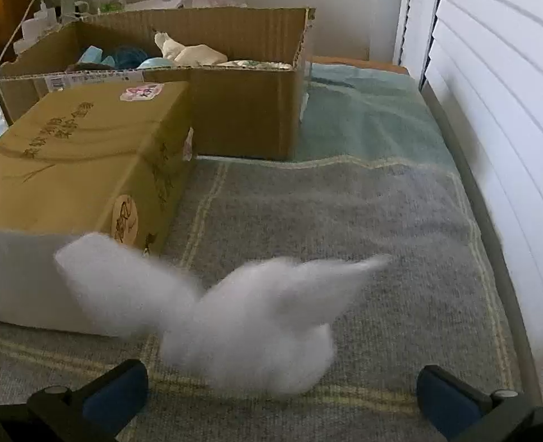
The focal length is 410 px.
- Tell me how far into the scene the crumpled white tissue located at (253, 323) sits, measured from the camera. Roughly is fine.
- Approximately 117 mm.
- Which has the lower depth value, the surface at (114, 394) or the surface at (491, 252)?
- The surface at (114, 394).
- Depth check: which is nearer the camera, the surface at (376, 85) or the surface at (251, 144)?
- The surface at (251, 144).
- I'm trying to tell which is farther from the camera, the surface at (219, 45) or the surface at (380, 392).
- The surface at (219, 45).
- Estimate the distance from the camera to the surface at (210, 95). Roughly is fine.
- Approximately 236 mm.
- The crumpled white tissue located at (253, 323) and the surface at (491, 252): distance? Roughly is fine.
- Approximately 166 mm.
